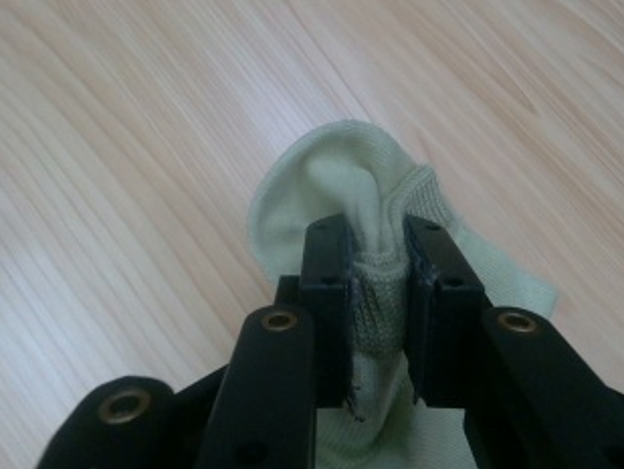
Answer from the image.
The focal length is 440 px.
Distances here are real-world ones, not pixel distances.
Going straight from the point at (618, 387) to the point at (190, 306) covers 17.7 cm.
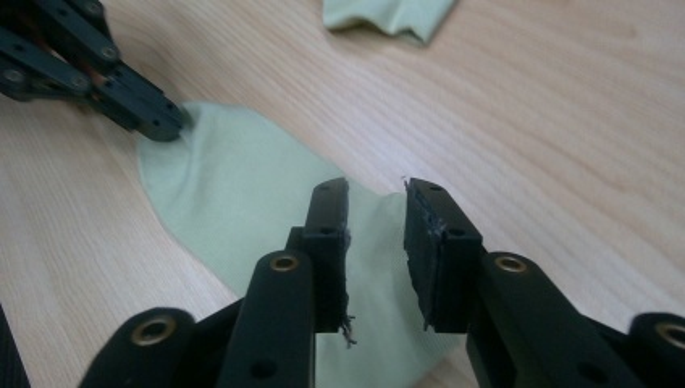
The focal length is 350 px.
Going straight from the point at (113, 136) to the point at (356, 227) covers 15.6 cm.
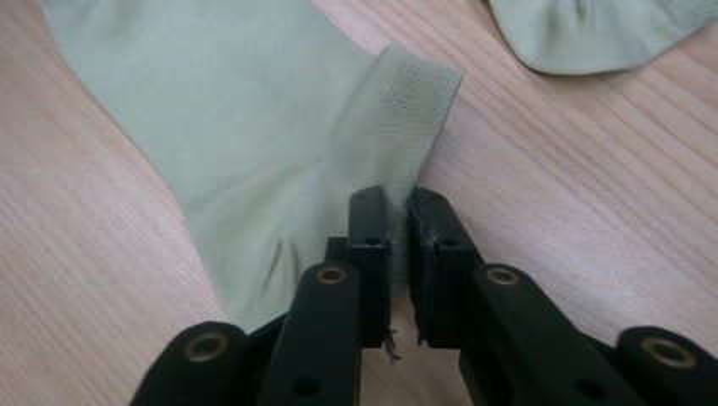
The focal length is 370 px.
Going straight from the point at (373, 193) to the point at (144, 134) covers 8.2 cm.
